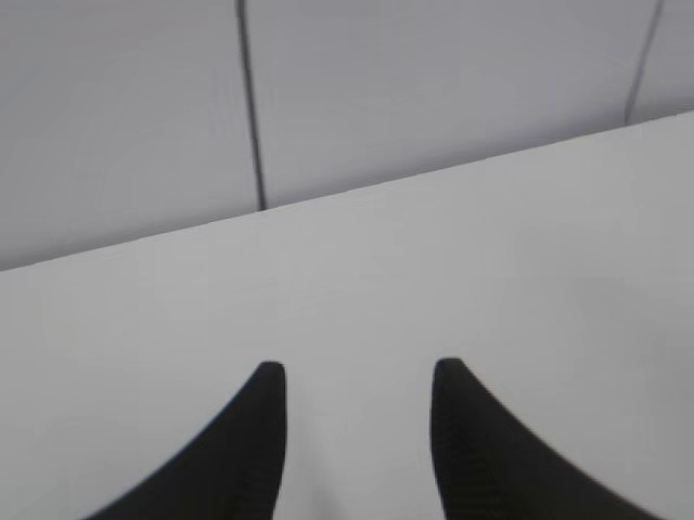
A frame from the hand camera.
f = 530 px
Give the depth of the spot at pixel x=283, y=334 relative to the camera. 32.6 cm, roughly.
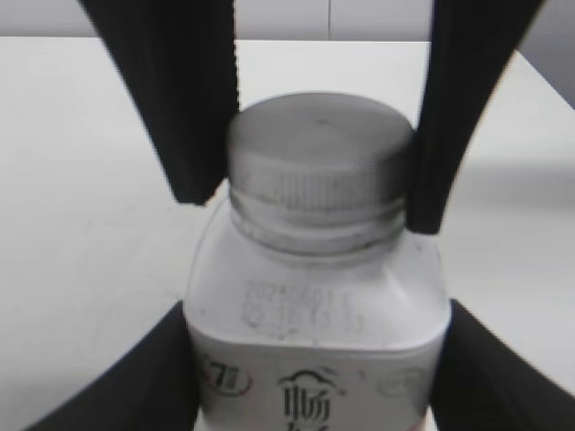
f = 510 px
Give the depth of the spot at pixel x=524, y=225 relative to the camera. 28.0 cm, roughly.
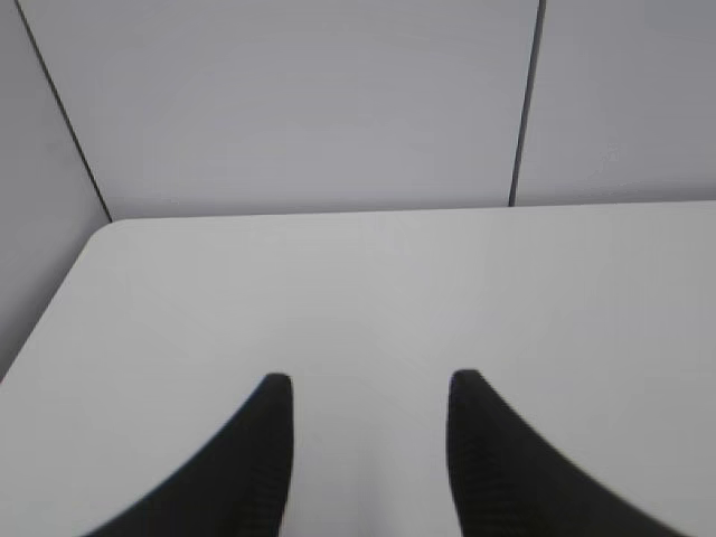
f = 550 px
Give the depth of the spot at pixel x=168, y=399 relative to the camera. 39.2 cm, roughly.
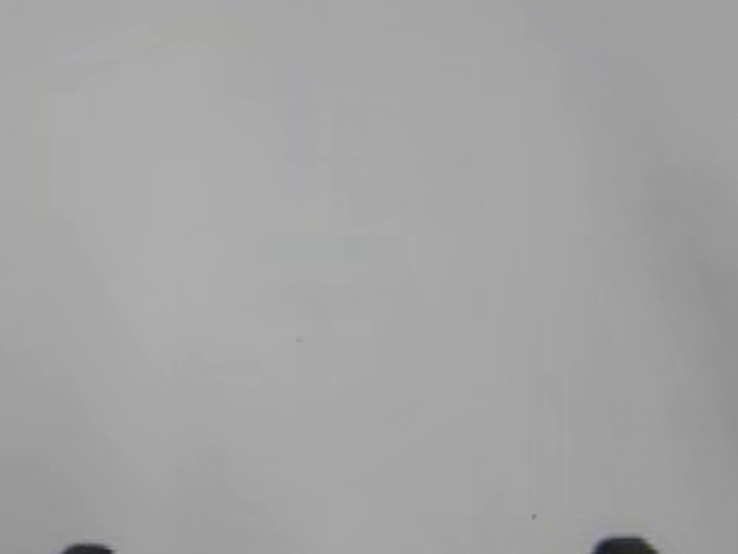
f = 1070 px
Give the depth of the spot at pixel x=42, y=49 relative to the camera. 55.0 cm, roughly.
